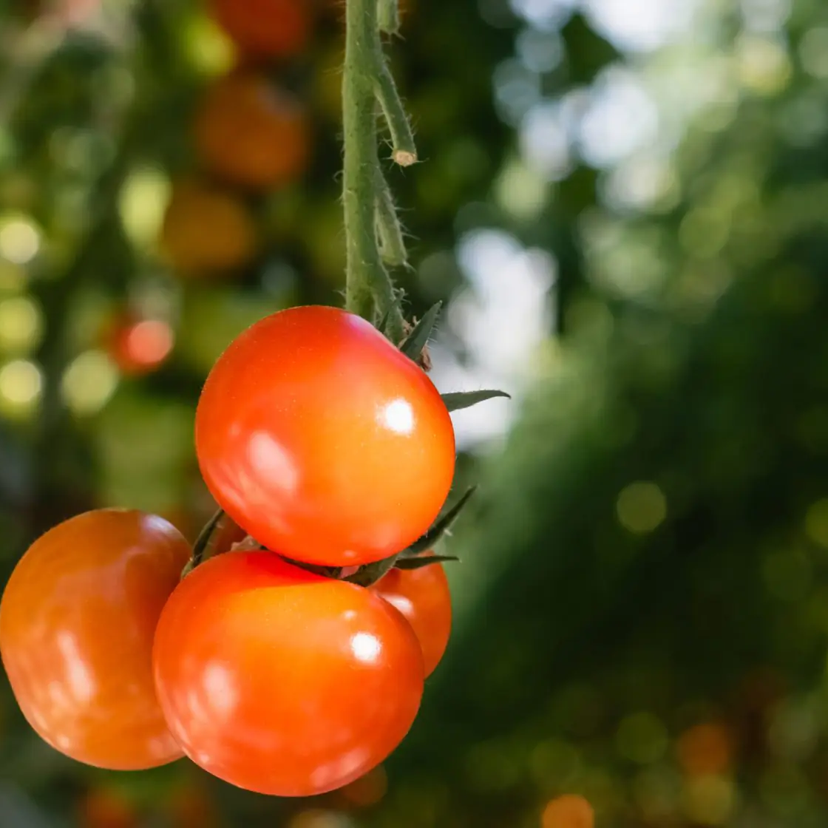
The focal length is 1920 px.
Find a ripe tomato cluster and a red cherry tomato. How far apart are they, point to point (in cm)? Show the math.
Ripe tomato cluster: at (272, 591), depth ≈ 29.3 cm
Red cherry tomato: at (284, 676), depth ≈ 28.8 cm
Gap across the image ≈ 1.3 cm
Depth gap = 29.3 - 28.8 = 0.5 cm
Distance = sqrt(gap across the image^2 + depth gap^2) = sqrt(1.3^2 + 0.5^2) = 1.4 cm
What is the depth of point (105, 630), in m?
0.309
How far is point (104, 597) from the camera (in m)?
0.308
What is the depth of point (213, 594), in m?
0.291
